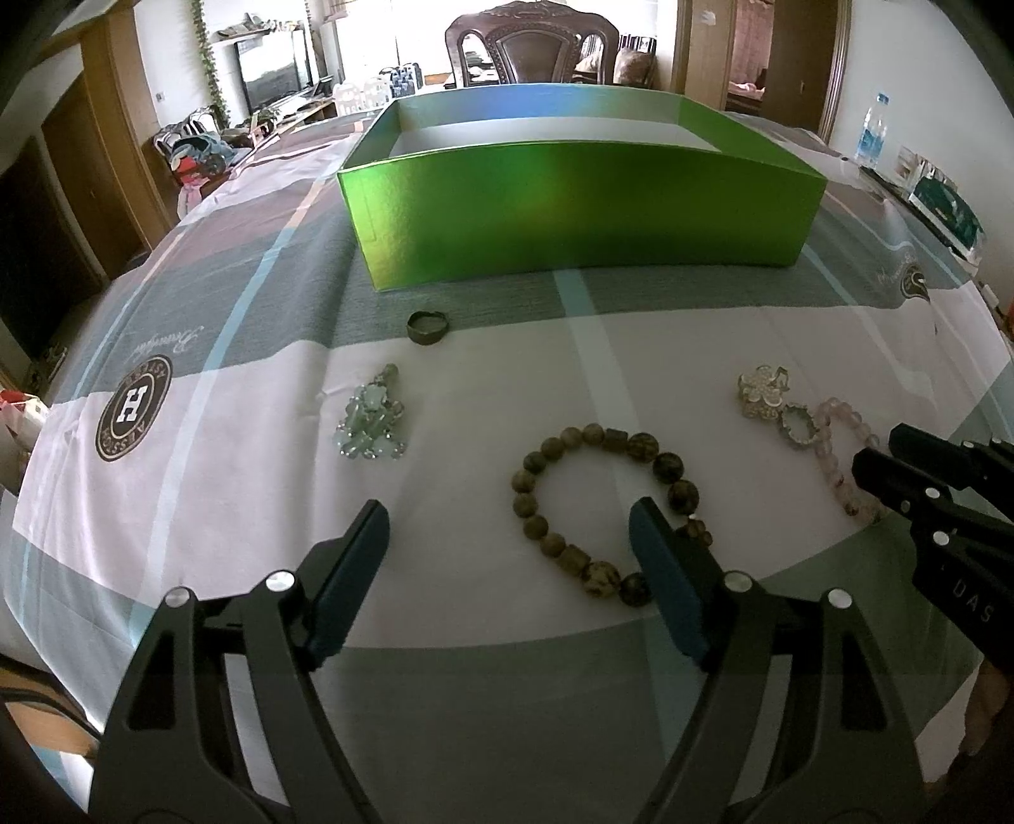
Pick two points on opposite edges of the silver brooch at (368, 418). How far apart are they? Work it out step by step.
Actual span ~ 2.9 cm
Edge pixels: (367, 383), (370, 459)
Span in the image = sqrt((370 - 367)**2 + (459 - 383)**2) = 76 px
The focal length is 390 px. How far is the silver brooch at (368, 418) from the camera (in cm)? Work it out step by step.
Distance = focal length * actual span / span in the image = 390 * 2.9 / 76 = 14.9 cm
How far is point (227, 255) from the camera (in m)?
0.255
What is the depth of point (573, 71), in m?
0.736
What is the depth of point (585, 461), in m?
0.136
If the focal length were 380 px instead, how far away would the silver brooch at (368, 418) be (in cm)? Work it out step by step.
Distance = focal length * actual span / span in the image = 380 * 2.9 / 76 = 14.5 cm
